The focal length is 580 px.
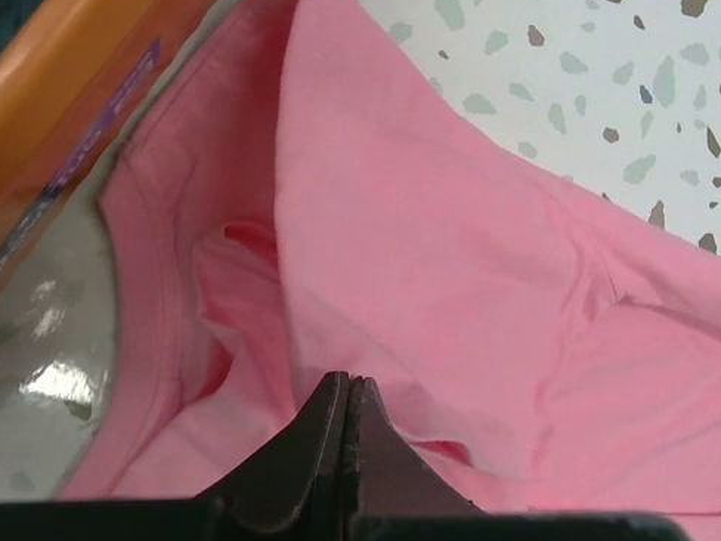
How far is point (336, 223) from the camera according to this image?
0.797 feet

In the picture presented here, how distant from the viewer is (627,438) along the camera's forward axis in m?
0.311

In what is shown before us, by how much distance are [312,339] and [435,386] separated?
2.58 inches

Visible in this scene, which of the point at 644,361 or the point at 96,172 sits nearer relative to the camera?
the point at 96,172

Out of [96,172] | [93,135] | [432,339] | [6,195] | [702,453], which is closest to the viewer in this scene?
[6,195]

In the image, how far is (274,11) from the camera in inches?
9.55

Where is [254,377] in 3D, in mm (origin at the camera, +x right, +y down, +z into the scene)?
(-44, 45, 241)

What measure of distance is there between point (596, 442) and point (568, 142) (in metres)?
0.161

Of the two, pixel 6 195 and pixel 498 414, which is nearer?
pixel 6 195

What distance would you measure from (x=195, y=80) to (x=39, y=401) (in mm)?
143

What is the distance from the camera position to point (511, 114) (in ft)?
0.935

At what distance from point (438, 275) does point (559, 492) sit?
139 mm

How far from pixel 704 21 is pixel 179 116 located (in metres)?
0.287

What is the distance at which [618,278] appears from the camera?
11.45 inches

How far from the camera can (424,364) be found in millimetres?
260

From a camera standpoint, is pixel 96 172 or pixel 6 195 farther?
pixel 96 172

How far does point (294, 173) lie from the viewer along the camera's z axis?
0.232 meters

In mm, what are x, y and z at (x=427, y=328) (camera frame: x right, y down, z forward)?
(31, 27, 264)

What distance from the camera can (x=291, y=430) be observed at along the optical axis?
0.103 m

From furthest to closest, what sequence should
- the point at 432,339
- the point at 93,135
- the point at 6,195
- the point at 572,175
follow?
the point at 572,175 > the point at 432,339 > the point at 93,135 > the point at 6,195

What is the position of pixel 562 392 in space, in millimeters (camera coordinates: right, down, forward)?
(106, 64, 295)

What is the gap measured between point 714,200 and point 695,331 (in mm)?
77

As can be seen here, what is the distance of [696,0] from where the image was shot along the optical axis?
31.4 cm
